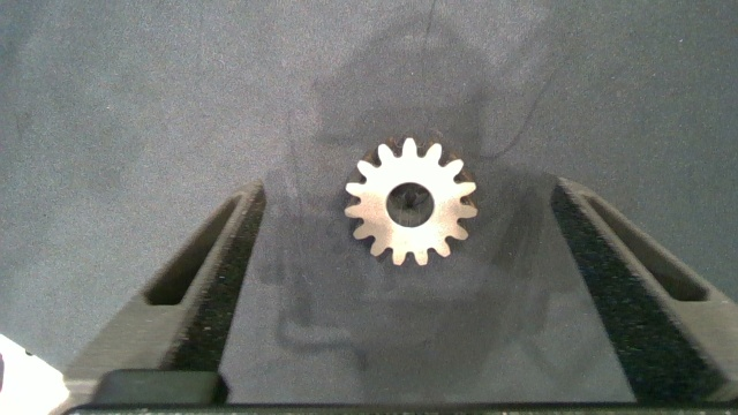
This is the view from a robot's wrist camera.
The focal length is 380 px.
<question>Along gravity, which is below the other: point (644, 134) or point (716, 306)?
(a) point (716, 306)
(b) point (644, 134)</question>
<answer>(b) point (644, 134)</answer>
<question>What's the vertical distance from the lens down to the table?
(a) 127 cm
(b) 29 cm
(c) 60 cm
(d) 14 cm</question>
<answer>(d) 14 cm</answer>
